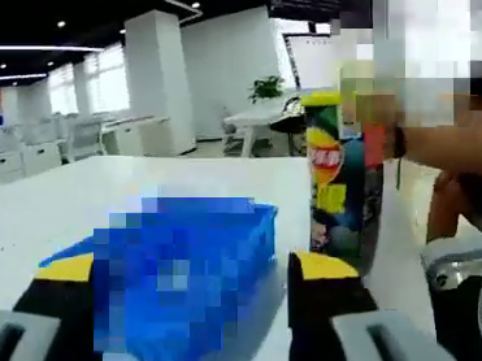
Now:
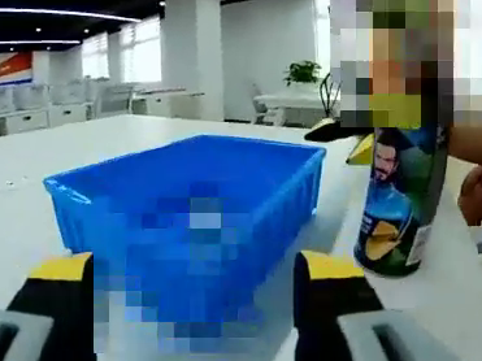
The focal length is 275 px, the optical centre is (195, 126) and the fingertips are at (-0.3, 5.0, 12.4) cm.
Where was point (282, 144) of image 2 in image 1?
[240, 208]
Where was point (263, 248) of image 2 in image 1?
[229, 298]
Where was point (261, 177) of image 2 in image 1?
[225, 232]
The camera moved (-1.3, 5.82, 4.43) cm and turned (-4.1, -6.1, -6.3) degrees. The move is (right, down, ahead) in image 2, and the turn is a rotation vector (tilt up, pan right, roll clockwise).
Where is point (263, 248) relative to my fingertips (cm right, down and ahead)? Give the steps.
Same point in image 1: (229, 298)
Lens distortion: too large to triangulate
Depth by eye ≈ 15.9 cm
Right of the camera ≈ 4.3 cm
Down from the camera ≈ 7.8 cm
From the fingertips = (right, down, depth) - fingertips = (4.3, 7.8, 15.9) - (-0.3, 5.0, 12.4) = (4.6, 2.8, 3.5) cm
Would the fingertips close on that exact spot? no
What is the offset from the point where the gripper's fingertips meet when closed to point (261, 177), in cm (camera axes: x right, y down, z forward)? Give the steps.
Same point in image 1: (225, 232)
Lens distortion: too large to triangulate
Depth by eye ≈ 31.3 cm
Right of the camera ≈ 7.8 cm
Down from the camera ≈ 6.0 cm
From the fingertips = (right, down, depth) - fingertips = (7.8, 6.0, 31.3) - (-0.3, 5.0, 12.4) = (8.1, 1.0, 18.9) cm
Would the fingertips close on that exact spot? no
